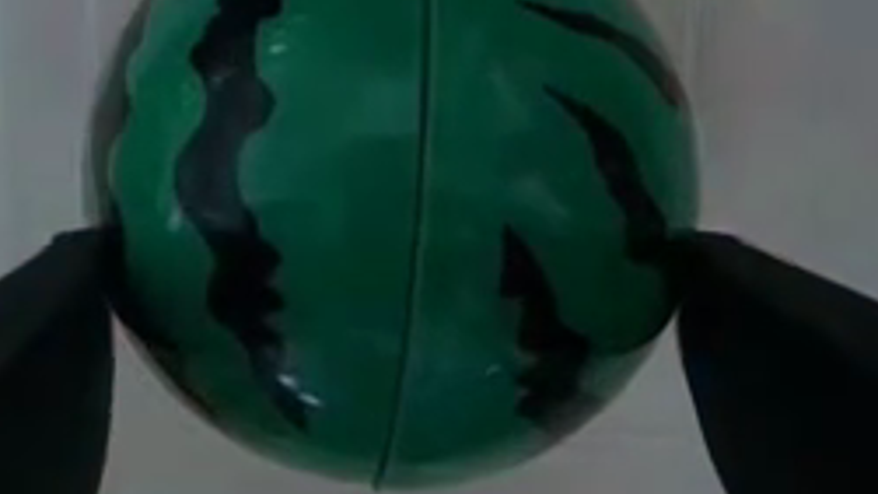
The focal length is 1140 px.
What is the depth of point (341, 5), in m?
0.09
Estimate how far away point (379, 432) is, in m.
0.10
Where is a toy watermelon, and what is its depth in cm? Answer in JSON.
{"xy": [393, 180], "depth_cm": 9.1}
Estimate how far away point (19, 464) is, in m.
0.08
